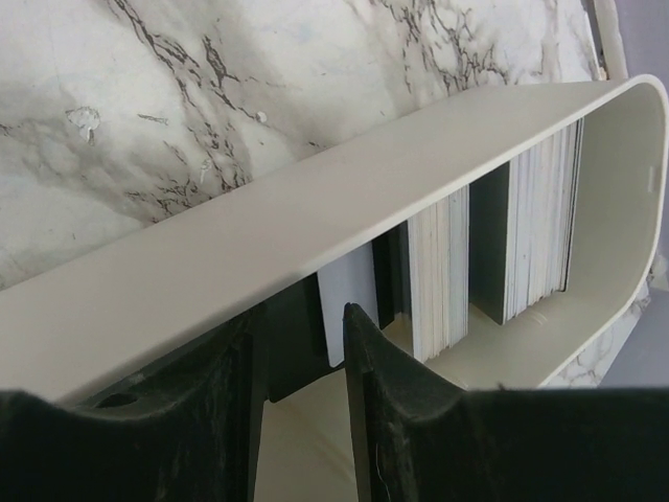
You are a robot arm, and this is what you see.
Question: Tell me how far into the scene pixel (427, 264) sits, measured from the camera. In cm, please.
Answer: Depth: 17.1 cm.

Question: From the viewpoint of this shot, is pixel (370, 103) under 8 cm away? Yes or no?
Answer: No

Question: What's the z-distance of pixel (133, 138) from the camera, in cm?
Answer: It's about 14.4 cm away.

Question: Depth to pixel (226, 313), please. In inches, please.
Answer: I'd say 3.8 in.

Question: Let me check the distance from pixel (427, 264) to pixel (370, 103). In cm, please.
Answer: approx 7.5 cm

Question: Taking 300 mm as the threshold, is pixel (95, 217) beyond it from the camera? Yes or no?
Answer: No

